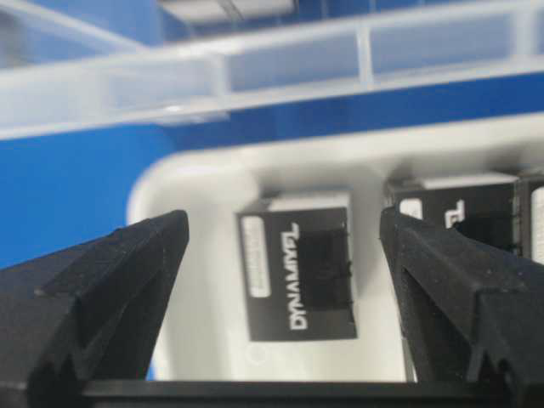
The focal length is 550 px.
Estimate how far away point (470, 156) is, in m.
0.251
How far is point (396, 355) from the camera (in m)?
0.285
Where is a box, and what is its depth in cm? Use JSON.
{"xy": [293, 234], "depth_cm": 22.7}
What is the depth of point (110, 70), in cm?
12.6
